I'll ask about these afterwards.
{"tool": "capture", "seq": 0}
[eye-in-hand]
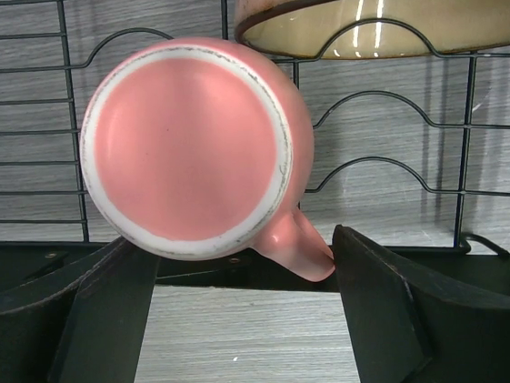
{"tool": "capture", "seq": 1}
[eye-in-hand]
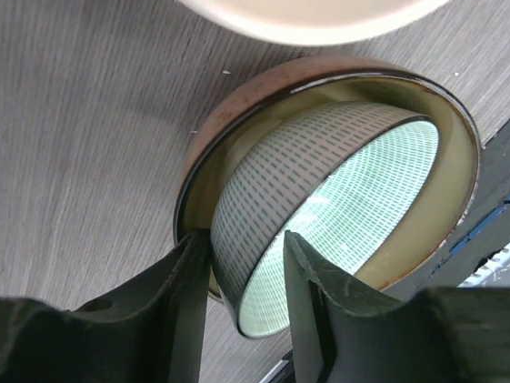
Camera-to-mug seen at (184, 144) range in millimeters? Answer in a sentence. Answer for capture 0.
The distance from the camera to the mug seen at (184, 144) is 91 mm.
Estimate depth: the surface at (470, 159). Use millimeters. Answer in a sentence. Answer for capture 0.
The distance between the camera and the surface at (470, 159) comes out to 210 mm.
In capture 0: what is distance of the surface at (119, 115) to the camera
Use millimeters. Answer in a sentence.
From where the picture was taken, the surface at (119, 115) is about 87 mm away.
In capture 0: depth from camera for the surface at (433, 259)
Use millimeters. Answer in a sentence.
The distance between the lens and the surface at (433, 259) is 194 mm.
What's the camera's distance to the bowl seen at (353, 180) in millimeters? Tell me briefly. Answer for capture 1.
The depth of the bowl seen at (353, 180) is 180 mm.
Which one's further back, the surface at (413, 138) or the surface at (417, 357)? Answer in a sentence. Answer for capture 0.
Between the surface at (413, 138) and the surface at (417, 357), the object deeper in the scene is the surface at (413, 138).
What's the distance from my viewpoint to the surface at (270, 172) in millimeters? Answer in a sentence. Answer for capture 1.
Judging by eye, the surface at (270, 172) is 115 mm from the camera.
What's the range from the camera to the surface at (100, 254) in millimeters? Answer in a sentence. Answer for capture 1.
Looking through the camera, the surface at (100, 254) is about 222 mm away.
